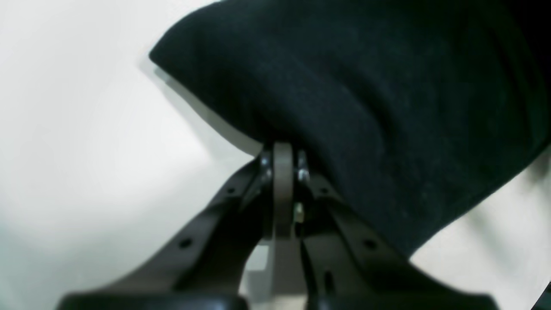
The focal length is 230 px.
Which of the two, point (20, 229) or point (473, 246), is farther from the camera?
point (473, 246)

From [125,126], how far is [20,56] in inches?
2.59

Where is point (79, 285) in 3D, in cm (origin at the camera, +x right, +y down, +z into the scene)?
(-10.6, 6.8, 12.2)

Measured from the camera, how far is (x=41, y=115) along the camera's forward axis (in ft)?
0.40

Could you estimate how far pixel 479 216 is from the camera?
16.9 centimetres

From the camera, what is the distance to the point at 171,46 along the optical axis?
0.12 m

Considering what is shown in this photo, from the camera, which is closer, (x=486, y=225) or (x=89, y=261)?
(x=89, y=261)

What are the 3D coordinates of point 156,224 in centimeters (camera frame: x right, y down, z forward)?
(-6.9, 3.7, 12.9)

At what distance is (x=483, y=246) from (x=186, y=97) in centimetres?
22.8

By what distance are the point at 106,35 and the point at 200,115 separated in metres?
0.07

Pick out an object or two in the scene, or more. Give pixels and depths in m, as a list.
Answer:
- tabletop [86,129]: 0.126 m

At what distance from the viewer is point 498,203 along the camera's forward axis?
0.563 feet

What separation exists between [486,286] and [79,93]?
29.0 centimetres

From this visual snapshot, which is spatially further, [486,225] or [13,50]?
[486,225]

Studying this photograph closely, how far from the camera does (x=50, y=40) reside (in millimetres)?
125

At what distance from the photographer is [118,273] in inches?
4.88

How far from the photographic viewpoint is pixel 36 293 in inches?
4.68

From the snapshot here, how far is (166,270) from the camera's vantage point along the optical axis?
0.176ft
